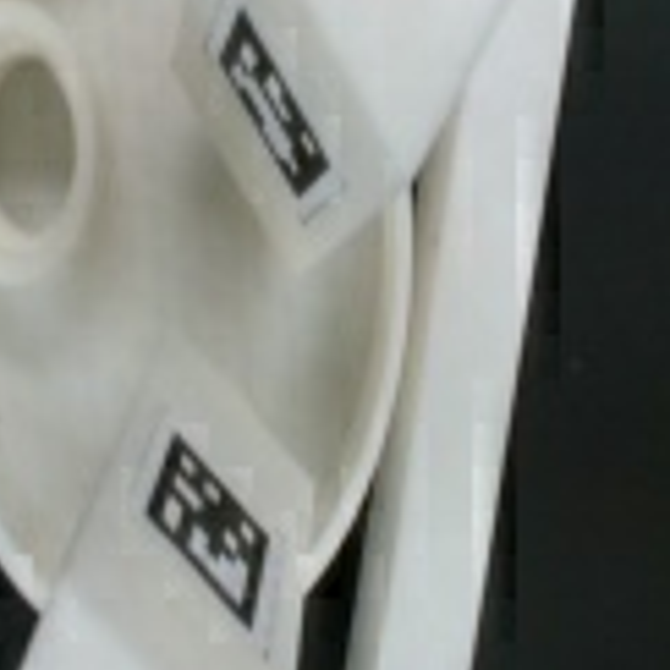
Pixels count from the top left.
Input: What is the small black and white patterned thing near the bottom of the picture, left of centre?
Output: It is a square printed marker, like a fiducial tag, seen at an angle.
Input: Depth of the spot at 661,469 from the viewer? Round it.
Output: 9 inches
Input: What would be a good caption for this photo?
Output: A blurry close-up of white parts and two black and white markers against a dark background.
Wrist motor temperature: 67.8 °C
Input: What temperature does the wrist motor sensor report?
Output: 67.8 °C
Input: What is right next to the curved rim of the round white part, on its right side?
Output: A long white strip
Input: From where the camera stands, is the spot at 200,551 or the spot at 19,79 closer?
Output: The spot at 200,551
Input: Which of the spot at 238,579 and the round seat disc at 96,315 is at the greater distance from the camera?
Output: The round seat disc at 96,315
